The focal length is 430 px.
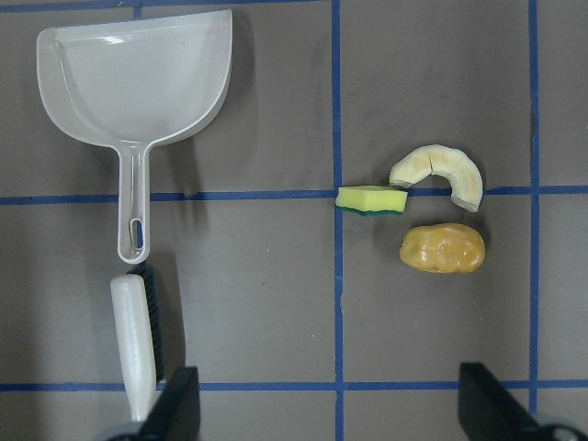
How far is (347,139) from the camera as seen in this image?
523 millimetres

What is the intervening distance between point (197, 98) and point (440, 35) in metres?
0.30

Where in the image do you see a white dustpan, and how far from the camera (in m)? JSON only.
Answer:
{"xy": [138, 83], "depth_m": 0.523}

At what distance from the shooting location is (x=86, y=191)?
53.3 cm

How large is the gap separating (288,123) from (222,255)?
7.17 inches

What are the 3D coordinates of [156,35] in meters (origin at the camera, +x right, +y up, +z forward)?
(-0.169, 0.227, 0.519)

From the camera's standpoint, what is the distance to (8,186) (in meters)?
0.54

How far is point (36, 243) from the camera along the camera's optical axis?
21.14 inches

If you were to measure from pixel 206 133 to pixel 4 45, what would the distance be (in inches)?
10.94

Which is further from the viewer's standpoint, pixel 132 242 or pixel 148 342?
pixel 148 342

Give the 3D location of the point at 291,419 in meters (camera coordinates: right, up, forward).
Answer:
(-0.004, -0.248, 0.534)

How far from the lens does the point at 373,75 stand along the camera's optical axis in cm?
51.8

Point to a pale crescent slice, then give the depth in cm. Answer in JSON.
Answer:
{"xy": [442, 172], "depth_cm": 49.7}

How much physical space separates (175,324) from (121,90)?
0.30 m

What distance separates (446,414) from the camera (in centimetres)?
52.8

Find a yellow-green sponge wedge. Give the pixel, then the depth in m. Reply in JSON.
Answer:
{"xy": [371, 199], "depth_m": 0.474}

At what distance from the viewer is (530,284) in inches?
20.53

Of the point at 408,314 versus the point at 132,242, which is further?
the point at 408,314

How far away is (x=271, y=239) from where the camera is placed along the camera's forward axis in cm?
52.8

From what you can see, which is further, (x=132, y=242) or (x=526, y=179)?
(x=526, y=179)
